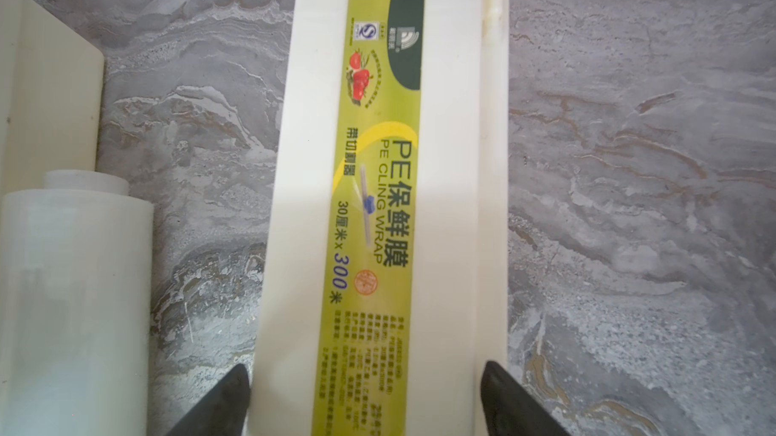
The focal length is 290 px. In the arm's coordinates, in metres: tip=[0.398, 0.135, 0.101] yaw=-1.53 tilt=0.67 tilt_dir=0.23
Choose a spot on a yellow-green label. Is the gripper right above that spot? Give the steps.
Yellow-green label: pixel (360, 393)
Going straight down, the gripper lands at: (369, 380)
Error right in the picture: about -0.002 m
Error up in the picture: about -0.002 m
Picture right, in the arm's axes = (cos(yaw), sin(yaw)) = (cos(-1.53), sin(-1.53)) = (0.041, -0.999)
Picture up, in the arm's axes = (-sin(yaw), cos(yaw)) = (0.999, 0.041)
Move = error right * picture right + error up * picture up = -0.002 * (0.041, -0.999) + (-0.002) * (0.999, 0.041) = (-0.002, 0.002) m
Target = tip + move = (0.398, 0.135) + (-0.002, 0.002) = (0.396, 0.137) m
Length of the move = sqrt((-0.002)^2 + 0.002^2) = 0.003 m
Lined up (within 0.02 m)? 0.003 < 0.02, so yes
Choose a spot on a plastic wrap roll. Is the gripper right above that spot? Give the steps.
Plastic wrap roll: pixel (63, 397)
Going straight down, the gripper lands at: (369, 380)
Error right in the picture: about -0.157 m
Error up in the picture: about -0.025 m
Picture right, in the arm's axes = (cos(yaw), sin(yaw)) = (cos(-1.53), sin(-1.53)) = (0.041, -0.999)
Picture up, in the arm's axes = (-sin(yaw), cos(yaw)) = (0.999, 0.041)
Move = error right * picture right + error up * picture up = -0.157 * (0.041, -0.999) + (-0.025) * (0.999, 0.041) = (-0.031, 0.156) m
Target = tip + move = (0.398, 0.135) + (-0.031, 0.156) = (0.367, 0.291) m
Length of the move = sqrt((-0.031)^2 + 0.156^2) = 0.159 m
Lined up (within 0.02 m)? 0.159 >= 0.02, so no
